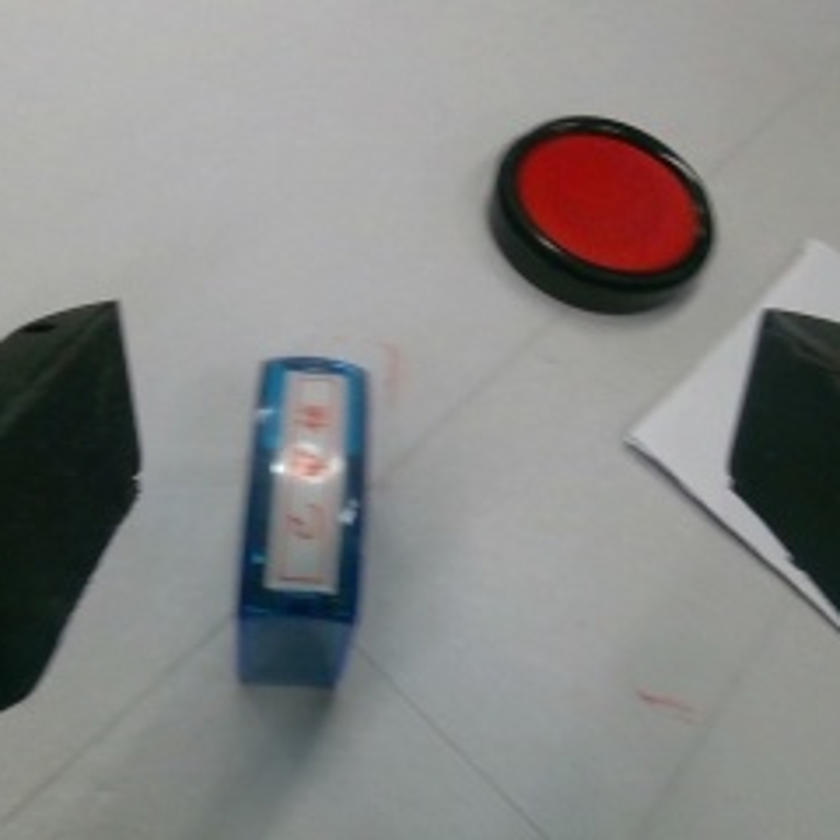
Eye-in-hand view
Not the length, the width: how wide is the blue plastic stamp at (306, 509) (millimetres)? Return JSON. Answer: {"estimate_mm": 19}
